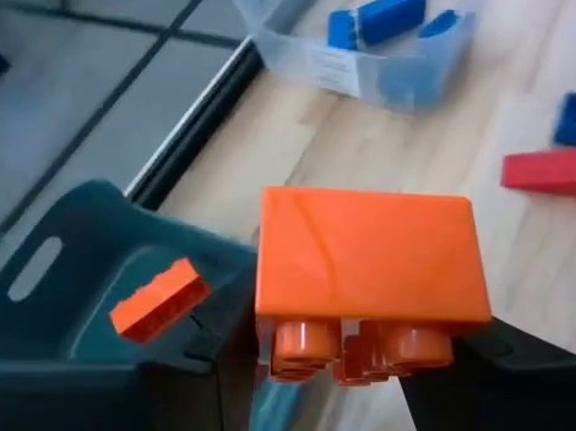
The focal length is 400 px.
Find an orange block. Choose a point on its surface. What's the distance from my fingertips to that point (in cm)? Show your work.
Where the fingertips would meet: pixel (319, 283), depth ≈ 11.0 cm
Orange block: pixel (370, 278), depth ≈ 6.3 cm
Forward = object depth − fingertip depth = 6.3 − 11.0 = -4.7 cm
Right of the fingertips ≈ 0.4 cm
Down from the fingertips ≈ -0.9 cm
Straight-line distance = √(forward² + right² + down²) = √((-4.7)² + 0.4² + (-0.9)²) = 4.8 cm
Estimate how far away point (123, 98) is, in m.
1.82
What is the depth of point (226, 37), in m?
1.88
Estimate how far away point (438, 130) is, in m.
0.33
